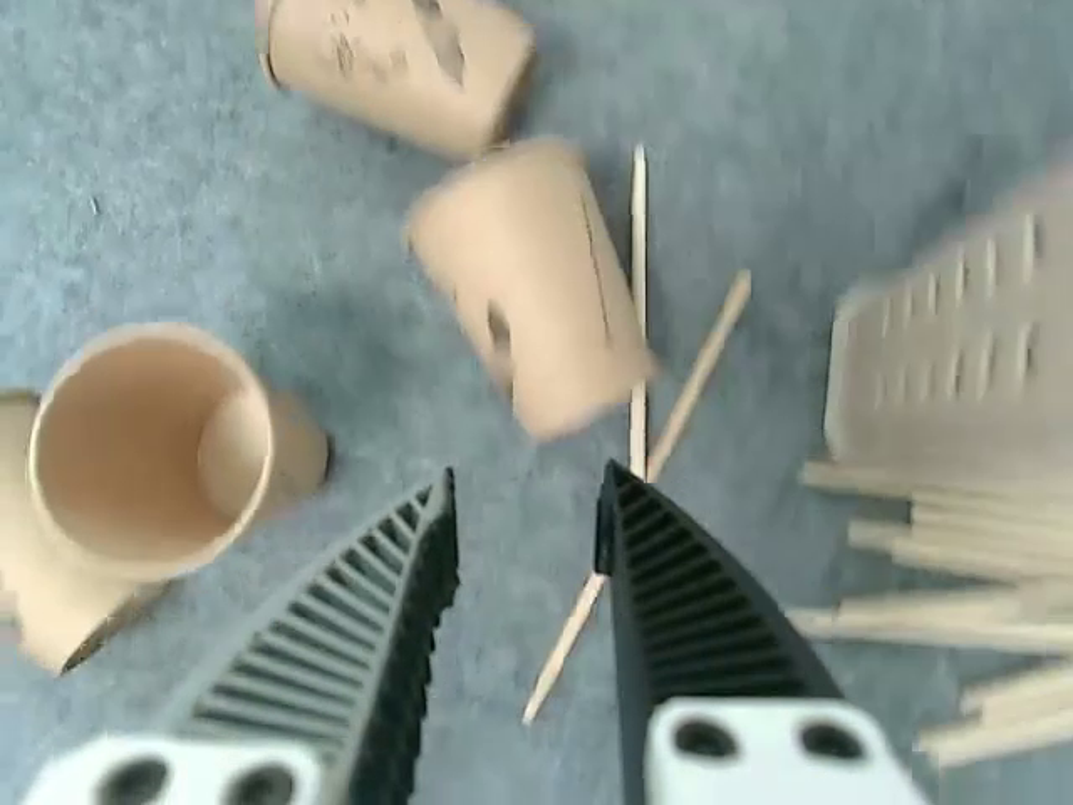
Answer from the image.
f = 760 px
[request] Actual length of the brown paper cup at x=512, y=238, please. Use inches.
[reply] It measures roughly 3.6 inches.
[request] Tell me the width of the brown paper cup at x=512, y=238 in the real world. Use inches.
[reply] I'd say 2.4 inches.
